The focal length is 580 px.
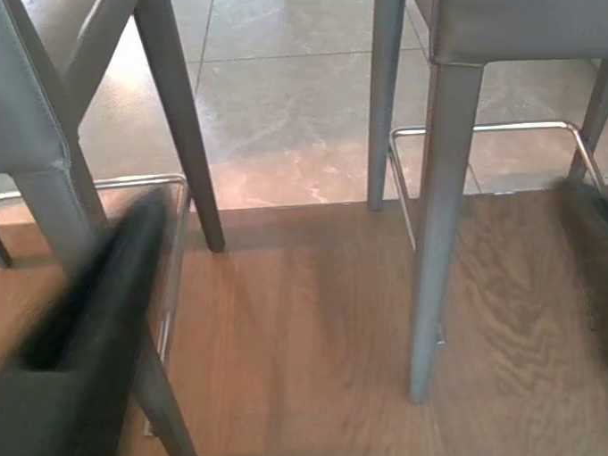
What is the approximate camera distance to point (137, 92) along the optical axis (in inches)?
56.76

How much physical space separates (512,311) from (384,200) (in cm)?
32.4

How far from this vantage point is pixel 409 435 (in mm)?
783

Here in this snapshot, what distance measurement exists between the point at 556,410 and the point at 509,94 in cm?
80.7

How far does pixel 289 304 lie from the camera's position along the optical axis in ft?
3.116

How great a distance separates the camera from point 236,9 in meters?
1.750

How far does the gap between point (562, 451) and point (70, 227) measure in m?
0.672

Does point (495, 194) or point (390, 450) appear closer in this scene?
point (390, 450)

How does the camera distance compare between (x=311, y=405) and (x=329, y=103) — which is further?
(x=329, y=103)

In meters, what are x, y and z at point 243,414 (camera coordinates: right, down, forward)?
(-0.085, 0.263, 0.823)

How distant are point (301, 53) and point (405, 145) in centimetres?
47.7

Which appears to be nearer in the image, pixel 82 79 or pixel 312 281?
pixel 82 79

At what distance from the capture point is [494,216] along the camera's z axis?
1062 millimetres

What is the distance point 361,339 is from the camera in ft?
2.932

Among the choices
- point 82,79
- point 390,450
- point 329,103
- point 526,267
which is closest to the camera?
point 82,79

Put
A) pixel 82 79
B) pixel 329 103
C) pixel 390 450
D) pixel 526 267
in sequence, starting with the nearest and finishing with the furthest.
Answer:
pixel 82 79
pixel 390 450
pixel 526 267
pixel 329 103

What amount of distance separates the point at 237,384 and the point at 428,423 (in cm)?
27.8

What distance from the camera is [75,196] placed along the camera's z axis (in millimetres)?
414

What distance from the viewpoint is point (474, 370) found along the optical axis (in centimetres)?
84.3

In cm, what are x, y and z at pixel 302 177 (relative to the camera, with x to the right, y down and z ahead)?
(-0.3, -10.2, 117.3)

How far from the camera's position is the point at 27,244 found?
3.546 ft

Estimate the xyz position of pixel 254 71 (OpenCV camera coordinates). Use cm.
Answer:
(-12.7, -39.8, 147.7)

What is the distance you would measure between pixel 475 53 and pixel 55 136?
318 mm
